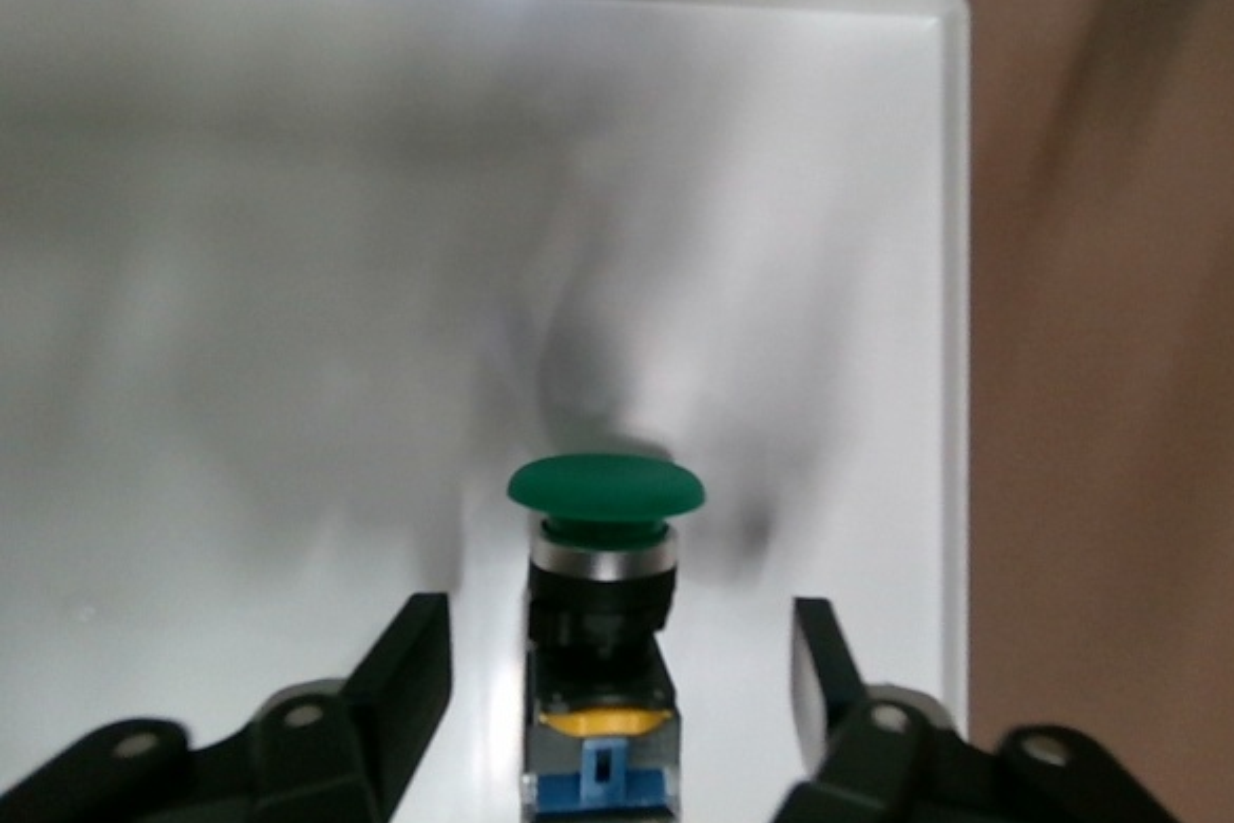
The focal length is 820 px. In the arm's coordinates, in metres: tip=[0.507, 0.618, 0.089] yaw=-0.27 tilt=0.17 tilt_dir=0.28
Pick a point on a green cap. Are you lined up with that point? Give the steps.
Green cap: pixel (602, 503)
Spot straight below the gripper: (626, 636)
Offset right in the picture ~ -0.005 m
Offset up in the picture ~ 0.030 m
Picture right, in the arm's axes = (cos(yaw), sin(yaw)) = (cos(-0.27), sin(-0.27)) = (0.964, -0.267)
Picture up, in the arm's axes = (-sin(yaw), cos(yaw)) = (0.267, 0.964)
Move = offset right * picture right + offset up * picture up = -0.005 * (0.964, -0.267) + 0.030 * (0.267, 0.964) = (0.003, 0.030) m
Target = tip + move = (0.507, 0.618) + (0.003, 0.030) = (0.510, 0.648) m
Length of the move = sqrt(0.003**2 + 0.030**2) = 0.030 m
Lined up (within 0.02 m)? 0.030 >= 0.02, so no
